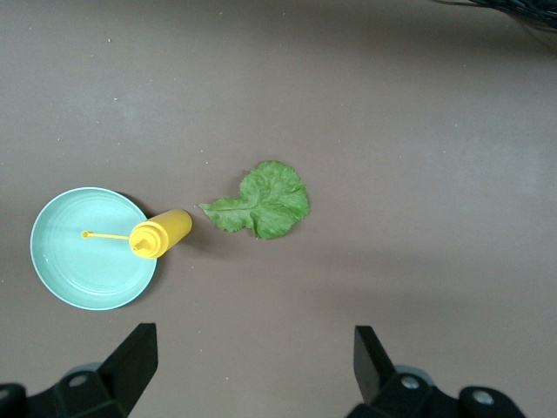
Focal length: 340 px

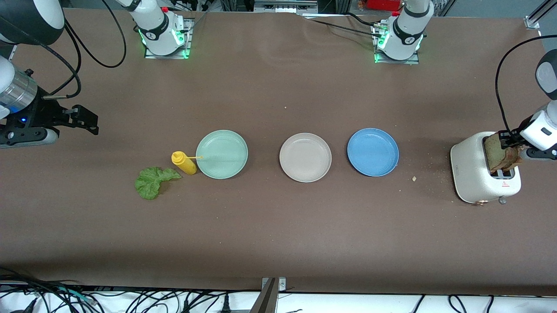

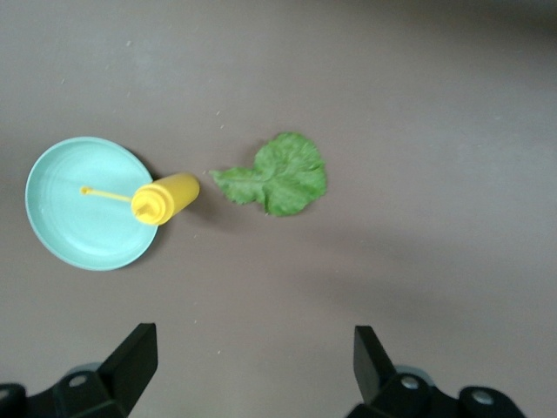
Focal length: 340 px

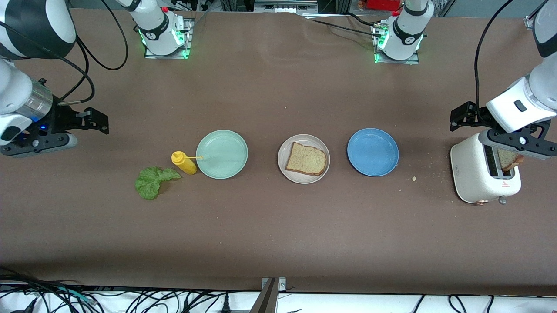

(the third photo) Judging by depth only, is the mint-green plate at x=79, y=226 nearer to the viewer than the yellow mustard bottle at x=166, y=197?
No
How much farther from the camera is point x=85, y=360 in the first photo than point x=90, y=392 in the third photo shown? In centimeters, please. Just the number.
47.5
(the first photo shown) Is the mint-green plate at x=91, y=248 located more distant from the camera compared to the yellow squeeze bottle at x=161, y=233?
Yes
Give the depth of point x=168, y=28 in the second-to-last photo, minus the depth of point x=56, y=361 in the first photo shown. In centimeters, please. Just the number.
-10.1
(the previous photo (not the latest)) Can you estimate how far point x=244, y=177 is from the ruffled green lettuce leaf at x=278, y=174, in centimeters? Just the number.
5.1
